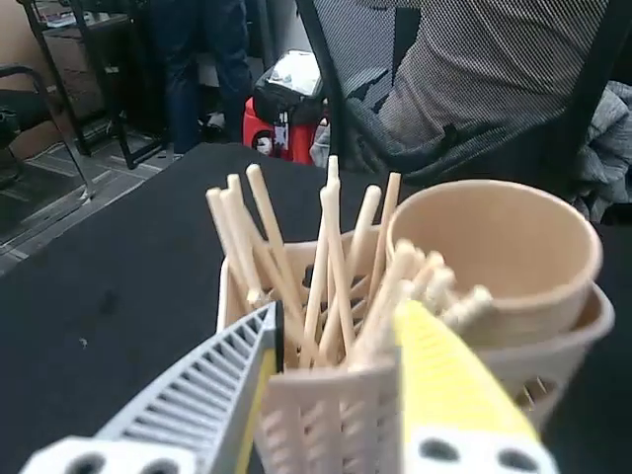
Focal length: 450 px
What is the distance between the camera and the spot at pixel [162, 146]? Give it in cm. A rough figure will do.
roughly 208 centimetres
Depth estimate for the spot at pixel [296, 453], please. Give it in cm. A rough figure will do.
roughly 18 centimetres
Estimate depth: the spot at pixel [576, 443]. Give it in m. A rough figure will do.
roughly 0.28 metres
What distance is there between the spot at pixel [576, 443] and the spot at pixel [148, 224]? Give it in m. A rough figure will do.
roughly 0.43 metres
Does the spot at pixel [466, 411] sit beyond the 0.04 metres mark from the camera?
yep
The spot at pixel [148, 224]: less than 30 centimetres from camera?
nope
